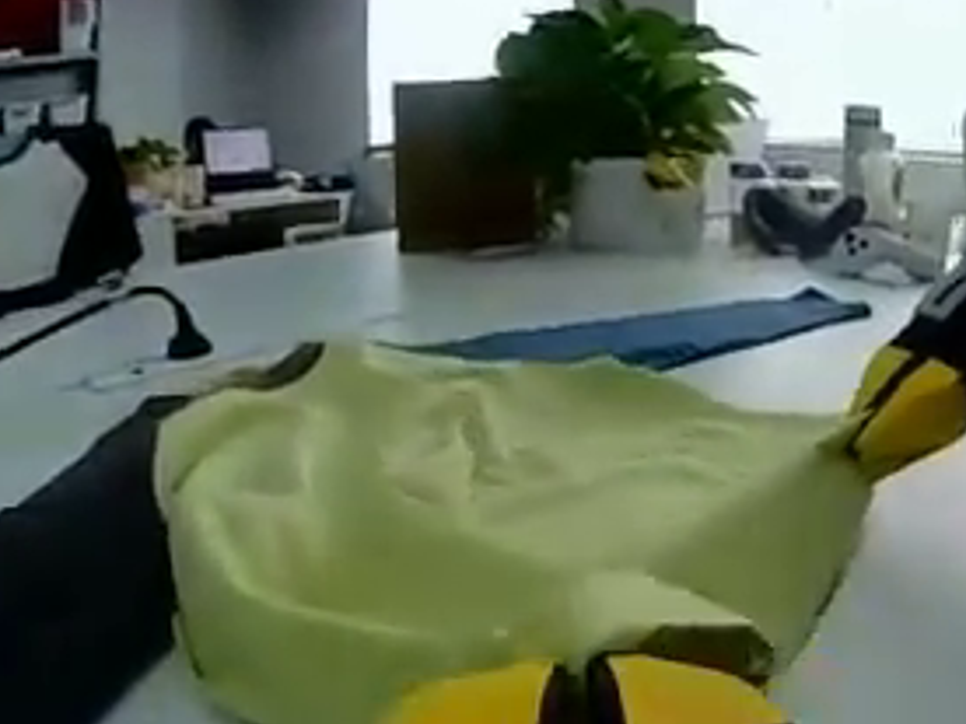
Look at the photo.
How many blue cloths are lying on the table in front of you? One
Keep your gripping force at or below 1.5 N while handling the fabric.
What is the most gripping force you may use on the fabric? You may use at most 1.5 N of gripping force on the fabric.
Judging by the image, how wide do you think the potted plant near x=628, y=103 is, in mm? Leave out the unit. 320
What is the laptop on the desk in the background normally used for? It is normally used for computer work such as typing and browsing.
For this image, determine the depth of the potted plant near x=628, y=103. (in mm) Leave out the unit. 949
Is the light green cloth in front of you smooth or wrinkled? Wrinkled
